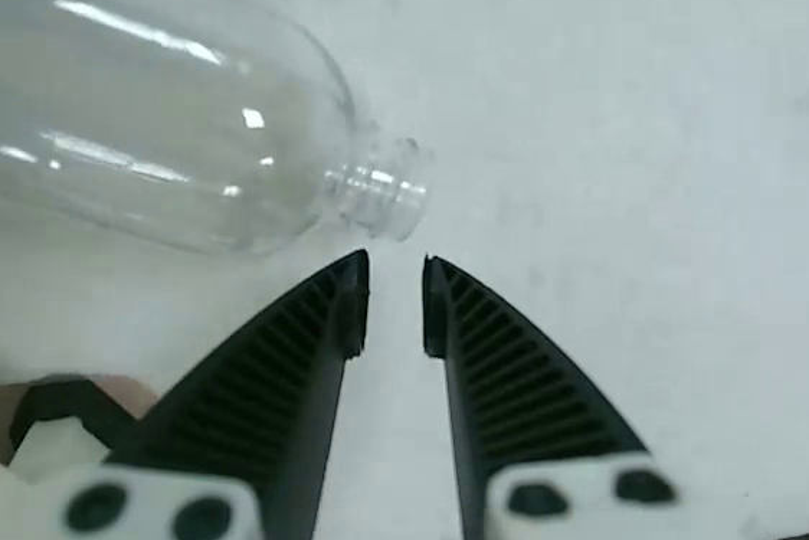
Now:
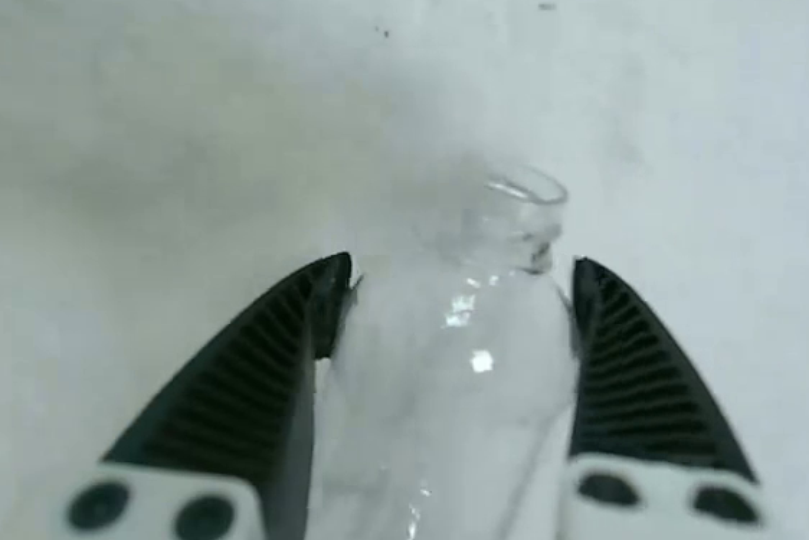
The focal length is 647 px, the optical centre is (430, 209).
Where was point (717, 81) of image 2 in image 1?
out of view
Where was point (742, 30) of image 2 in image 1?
out of view
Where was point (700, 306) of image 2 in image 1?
out of view
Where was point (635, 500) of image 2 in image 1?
on the gripper
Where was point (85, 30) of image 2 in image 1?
out of view
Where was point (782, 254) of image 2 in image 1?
out of view
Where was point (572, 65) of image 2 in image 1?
out of view
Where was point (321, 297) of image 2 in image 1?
on the gripper
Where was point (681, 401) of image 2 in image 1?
on the gripper
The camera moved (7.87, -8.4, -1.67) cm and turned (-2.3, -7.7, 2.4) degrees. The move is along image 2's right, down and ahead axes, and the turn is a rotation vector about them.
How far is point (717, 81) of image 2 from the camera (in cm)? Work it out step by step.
Same point in image 1: out of view, so can't triangulate
Depth ≈ 13.4 cm
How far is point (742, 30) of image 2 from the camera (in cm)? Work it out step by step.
Same point in image 1: out of view, so can't triangulate
Depth ≈ 13.1 cm
